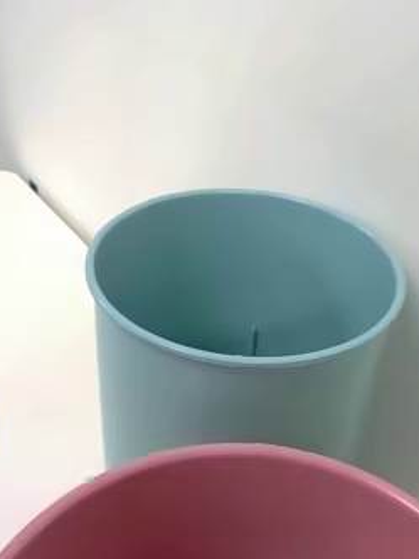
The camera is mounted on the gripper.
**Compute the depth of point x=212, y=320 in camera coordinates. Round it.**
Approximately 18 inches

**point x=212, y=418 vs point x=71, y=36, which is further away**
Point x=71, y=36

**how far is it point x=286, y=241 to point x=152, y=310
Round it.**
Approximately 4 inches

**Compute the depth of point x=152, y=310 in camera coordinates. Round it.**
Approximately 17 inches

**Check whether the distance from the camera to point x=244, y=223 is below 9 inches. Yes or no?**
No

**Check if point x=286, y=241 is closer to camera than point x=397, y=531. Yes or no?**
No

